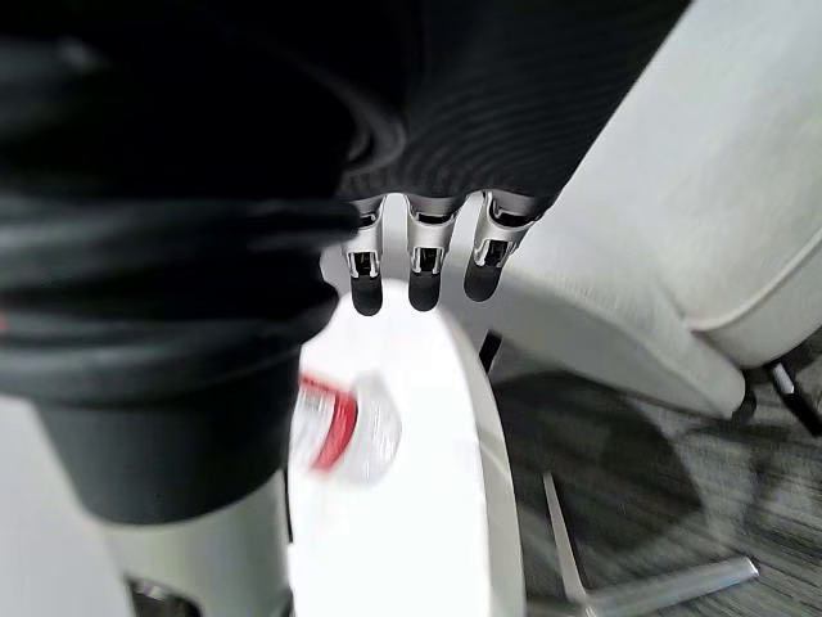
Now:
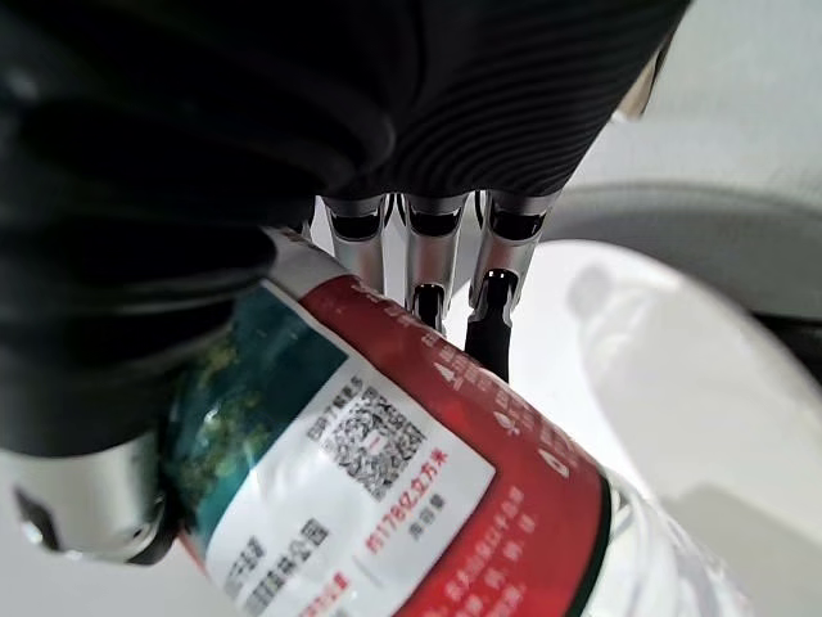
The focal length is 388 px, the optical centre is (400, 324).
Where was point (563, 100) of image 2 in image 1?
on the gripper
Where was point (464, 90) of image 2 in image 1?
on the gripper
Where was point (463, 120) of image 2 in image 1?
on the gripper
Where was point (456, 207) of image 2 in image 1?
on the gripper
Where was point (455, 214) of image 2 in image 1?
on the gripper
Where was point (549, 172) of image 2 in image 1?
on the gripper
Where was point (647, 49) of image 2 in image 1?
on the gripper
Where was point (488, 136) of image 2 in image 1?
on the gripper
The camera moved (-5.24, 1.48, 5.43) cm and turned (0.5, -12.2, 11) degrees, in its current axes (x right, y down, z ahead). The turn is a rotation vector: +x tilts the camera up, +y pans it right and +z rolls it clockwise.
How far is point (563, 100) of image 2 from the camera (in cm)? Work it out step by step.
In image 1: it moves with the camera, so can't triangulate
Depth ≈ 6.0 cm
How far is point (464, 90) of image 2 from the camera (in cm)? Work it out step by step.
In image 1: it moves with the camera, so can't triangulate
Depth ≈ 5.5 cm
